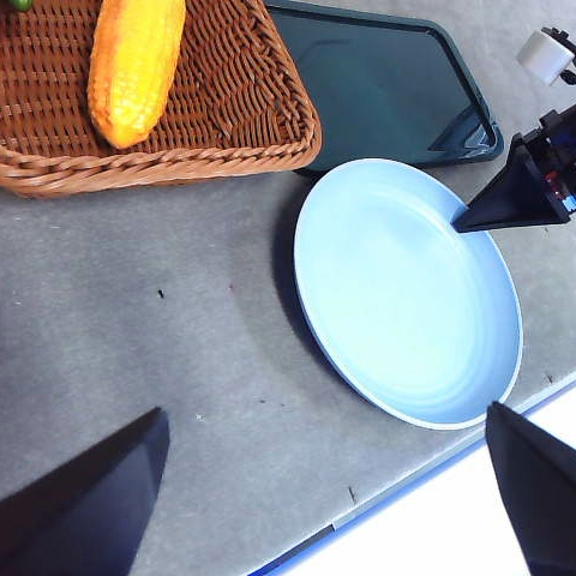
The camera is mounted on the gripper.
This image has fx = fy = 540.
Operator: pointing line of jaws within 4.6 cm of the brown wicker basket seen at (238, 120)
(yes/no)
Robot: no
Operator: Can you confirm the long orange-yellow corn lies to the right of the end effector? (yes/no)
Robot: no
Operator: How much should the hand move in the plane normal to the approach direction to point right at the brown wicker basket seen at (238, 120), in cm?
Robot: To center the brown wicker basket seen at (238, 120) on the tool axis, the gripper moves 6.1 cm left and 4.9 cm up.
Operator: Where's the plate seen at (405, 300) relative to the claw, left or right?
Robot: The plate lies to the gripper's right.
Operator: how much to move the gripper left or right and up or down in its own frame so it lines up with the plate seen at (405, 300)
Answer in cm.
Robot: To center the plate seen at (405, 300) on the tool axis, the gripper moves 5.5 cm right and 7.9 cm down.
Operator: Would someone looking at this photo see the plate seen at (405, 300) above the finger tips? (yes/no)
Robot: Yes.
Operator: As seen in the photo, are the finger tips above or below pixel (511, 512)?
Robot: In the photo, the finger tips are above pixel (511, 512).
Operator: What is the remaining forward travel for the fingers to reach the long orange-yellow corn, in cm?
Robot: Moving straight along its axis, the tool tip reaches the level of the long orange-yellow corn after 21.1 cm.
